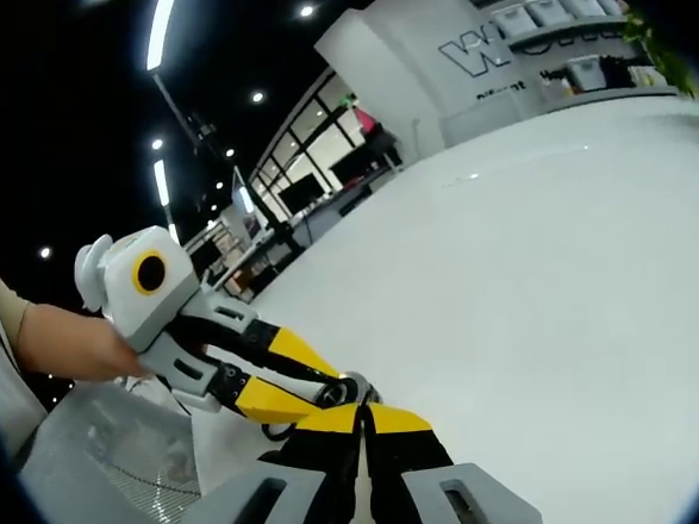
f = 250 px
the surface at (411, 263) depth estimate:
27.0 centimetres
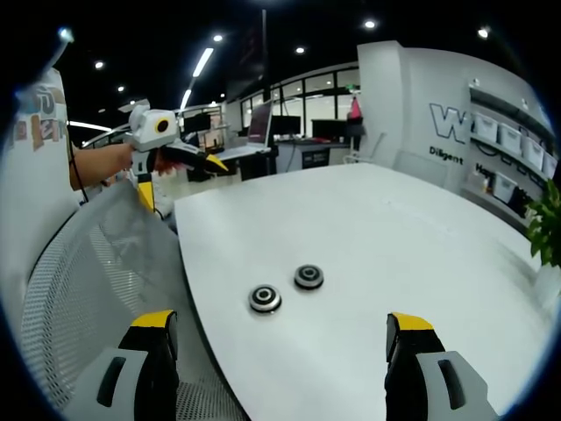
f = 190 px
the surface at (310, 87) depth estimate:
317.8 centimetres
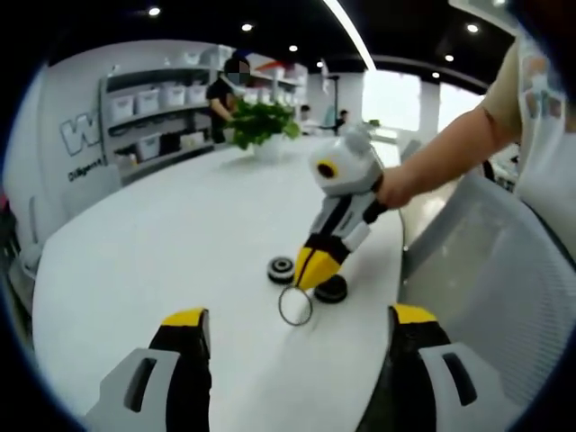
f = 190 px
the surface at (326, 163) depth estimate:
20.6 centimetres
